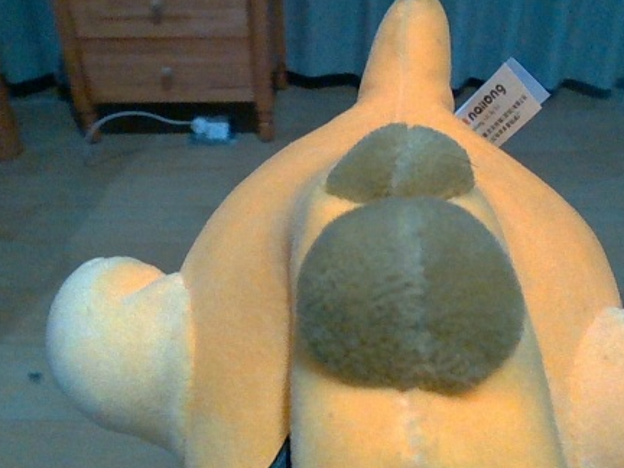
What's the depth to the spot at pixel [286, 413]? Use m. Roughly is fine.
0.12 m.
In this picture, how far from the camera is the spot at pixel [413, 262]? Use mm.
64 mm.
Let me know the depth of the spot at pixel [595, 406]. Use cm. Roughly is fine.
12 cm.
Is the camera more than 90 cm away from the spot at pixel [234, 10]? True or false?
True.
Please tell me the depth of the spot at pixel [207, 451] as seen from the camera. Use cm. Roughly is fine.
12 cm.
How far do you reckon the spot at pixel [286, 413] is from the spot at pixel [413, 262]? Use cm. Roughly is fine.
6 cm.
